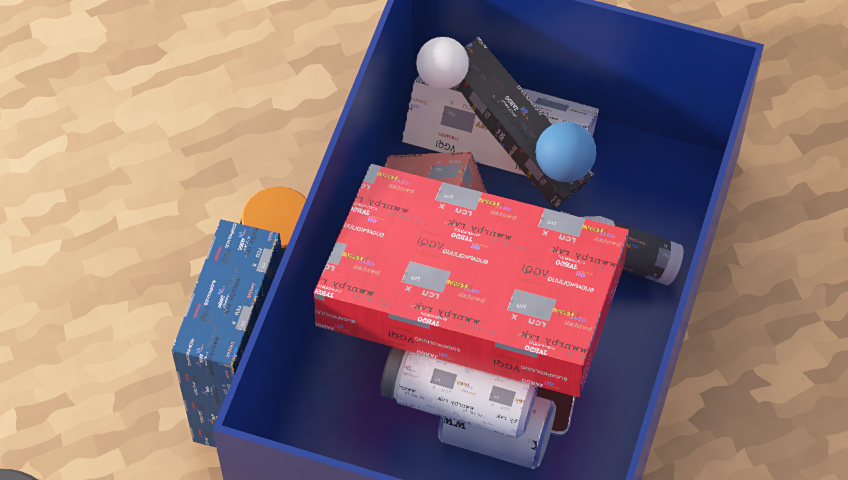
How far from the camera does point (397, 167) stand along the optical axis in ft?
7.948

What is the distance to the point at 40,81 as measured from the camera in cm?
257.8

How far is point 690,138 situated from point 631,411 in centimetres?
35.0

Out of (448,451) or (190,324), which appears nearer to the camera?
(190,324)

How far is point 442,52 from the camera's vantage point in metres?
2.363

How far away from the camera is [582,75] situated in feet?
8.134

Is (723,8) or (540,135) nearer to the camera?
(540,135)

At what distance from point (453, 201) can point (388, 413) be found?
0.832 ft

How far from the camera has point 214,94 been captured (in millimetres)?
2567

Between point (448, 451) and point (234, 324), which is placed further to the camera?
point (448, 451)

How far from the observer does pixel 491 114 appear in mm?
2412

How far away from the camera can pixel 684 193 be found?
2495 millimetres

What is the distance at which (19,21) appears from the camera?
2620 mm

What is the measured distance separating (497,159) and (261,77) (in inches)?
12.45

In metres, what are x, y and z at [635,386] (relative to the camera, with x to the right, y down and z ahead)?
(0.229, 0.159, 2.376)

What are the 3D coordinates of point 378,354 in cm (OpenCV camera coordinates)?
(-5.0, 12.5, 239.7)

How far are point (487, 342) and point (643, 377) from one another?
279 millimetres
